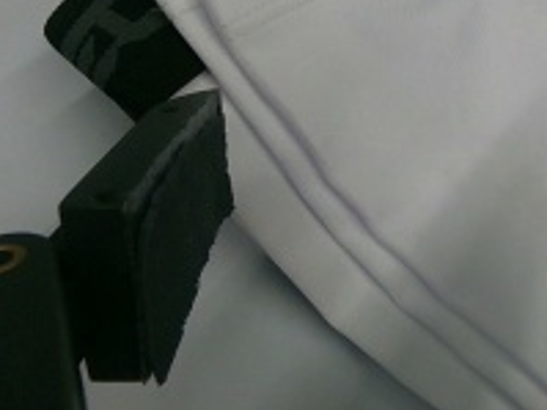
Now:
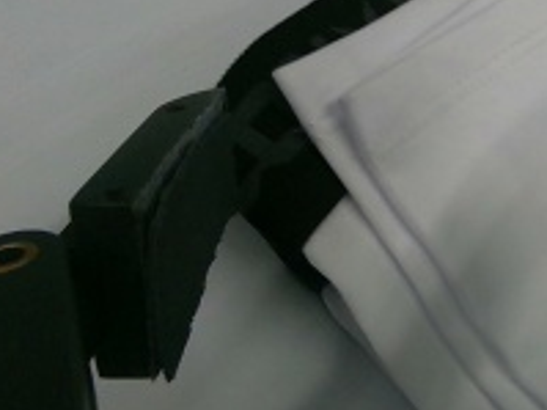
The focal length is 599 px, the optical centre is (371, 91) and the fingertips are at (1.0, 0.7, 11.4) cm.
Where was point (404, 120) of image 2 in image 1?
[266, 2]
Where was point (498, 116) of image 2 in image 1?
[367, 5]
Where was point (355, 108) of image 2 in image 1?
out of view
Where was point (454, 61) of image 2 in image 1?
out of view
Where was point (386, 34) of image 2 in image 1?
out of view
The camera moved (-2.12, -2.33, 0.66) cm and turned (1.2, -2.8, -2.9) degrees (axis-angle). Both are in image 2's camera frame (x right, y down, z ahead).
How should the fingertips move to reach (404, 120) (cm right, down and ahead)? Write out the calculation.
In image 1: (266, 2)
Lens distortion: small
Corrected for the turn = (266, 2) rotated by (-1.2, 2.8, 2.9) degrees = (300, 11)
Shift in y = 11 − 120 = -109 px
Pixels from centre = 11 − 91 = -80 px
Depth = (focal length × move down − pixels from centre × move ahead) / shift = (599 × (-2.33) − (-80) × 0.66) / (-109) = (-1395.67 − (-52.8)) / (-109) = -1342.87 / (-109) = 12.3 cm
Right of the camera = (x − centre x) × depth / focal length = (404 − 371) × 12.3 / 599 = 0.7 cm
Down from the camera = (y − centre y) × depth / focal length = (120 − 91) × 12.3 / 599 = 0.6 cm
From the fingertips = (right, down, depth) − fingertips = (0.7, 0.6, 12.3) − (1.0, 0.7, 11.4) = (-0.3, -0.1, 0.9) cm
Would closing now pinch that exact spot? maybe
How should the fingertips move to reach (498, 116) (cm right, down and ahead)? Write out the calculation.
In image 1: (367, 5)
Lens distortion: small
Corrected for the turn = (367, 5) rotated by (-1.2, 2.8, 2.9) degrees = (400, 18)
Shift in x = 400 − 498 = -98 px
Pixels from centre = 400 − 371 = 29 px
Depth = (focal length × move right − pixels from centre × move ahead) / shift = (599 × (-2.12) − 29 × 0.66) / (-98) = (-1269.88 − 19.14) / (-98) = -1289.02 / (-98) = 13.2 cm
Right of the camera = (x − centre x) × depth / focal length = (498 − 371) × 13.2 / 599 = 2.8 cm
Down from the camera = (y − centre y) × depth / focal length = (116 − 91) × 13.2 / 599 = 0.6 cm
From the fingertips = (right, down, depth) − fingertips = (2.8, 0.6, 13.2) − (1.0, 0.7, 11.4) = (1.8, -0.1, 1.8) cm
Would closing now pinch that exact spot? no
